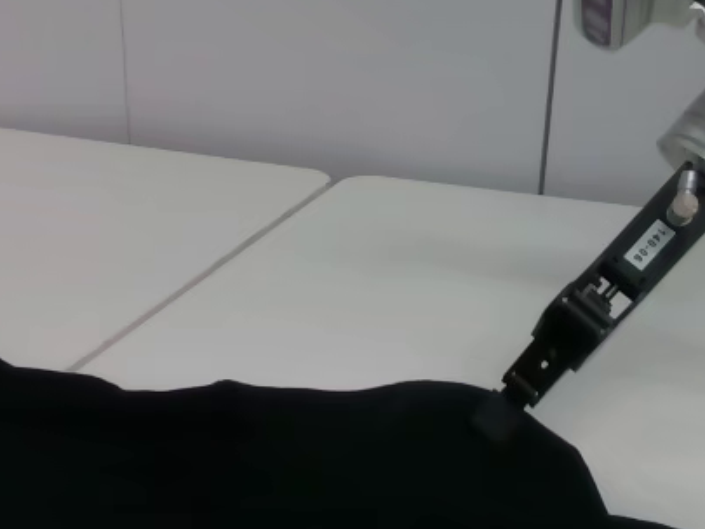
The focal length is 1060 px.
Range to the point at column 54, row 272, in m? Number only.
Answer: 0.680
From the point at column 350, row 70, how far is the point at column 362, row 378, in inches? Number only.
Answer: 15.9
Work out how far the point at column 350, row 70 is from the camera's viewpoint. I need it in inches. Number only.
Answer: 35.1
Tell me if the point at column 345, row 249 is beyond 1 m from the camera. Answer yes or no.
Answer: no
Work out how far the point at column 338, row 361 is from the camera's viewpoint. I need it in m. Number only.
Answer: 0.574
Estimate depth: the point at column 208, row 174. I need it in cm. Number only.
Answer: 88.8
